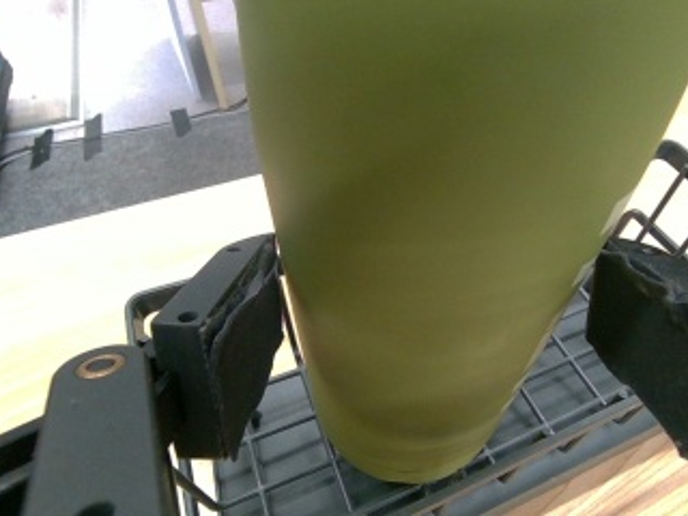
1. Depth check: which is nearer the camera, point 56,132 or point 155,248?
Point 155,248.
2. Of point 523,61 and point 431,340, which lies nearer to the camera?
Point 523,61.
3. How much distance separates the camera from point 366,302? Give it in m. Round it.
0.08 m.
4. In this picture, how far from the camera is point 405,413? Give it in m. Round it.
0.10 m.
